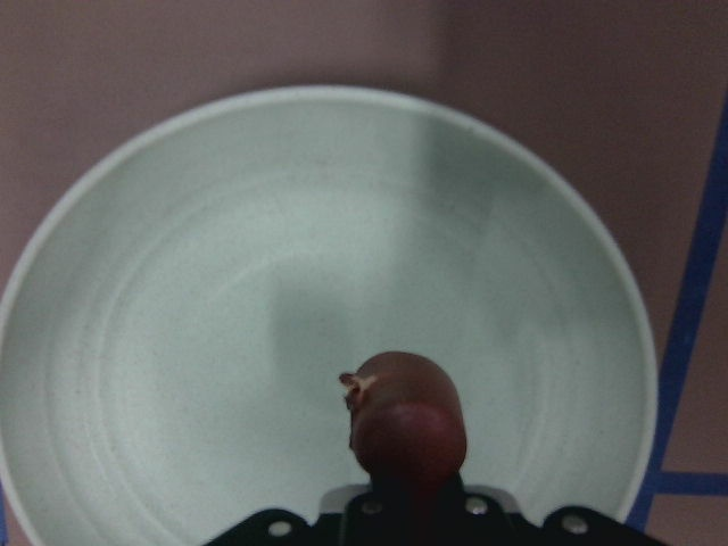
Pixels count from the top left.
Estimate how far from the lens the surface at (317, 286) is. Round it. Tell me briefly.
Seen from the camera, the surface at (317, 286) lies at a depth of 17 centimeters.
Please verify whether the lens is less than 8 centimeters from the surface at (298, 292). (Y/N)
N
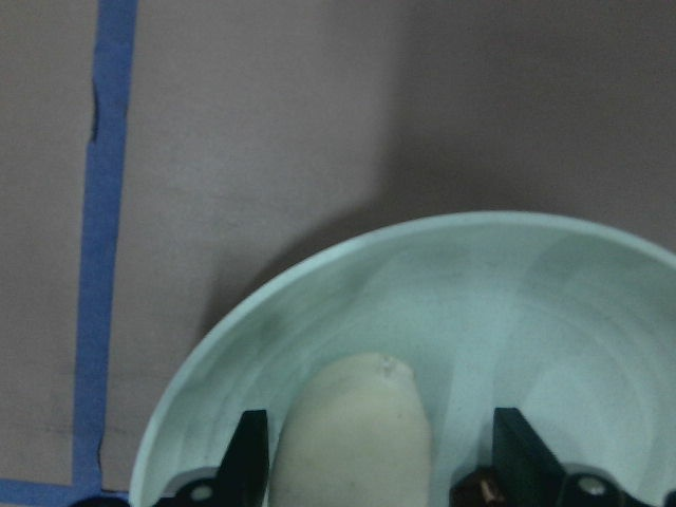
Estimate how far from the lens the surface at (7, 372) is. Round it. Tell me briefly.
Seen from the camera, the surface at (7, 372) lies at a depth of 16 centimeters.
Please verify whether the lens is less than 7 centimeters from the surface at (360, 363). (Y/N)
N
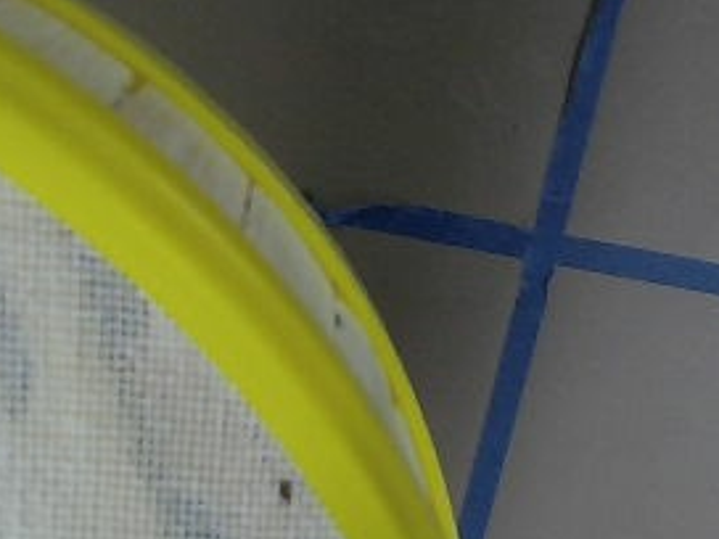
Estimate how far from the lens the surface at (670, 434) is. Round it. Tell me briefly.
Seen from the camera, the surface at (670, 434) lies at a depth of 40 centimeters.
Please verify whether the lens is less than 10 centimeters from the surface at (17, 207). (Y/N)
N
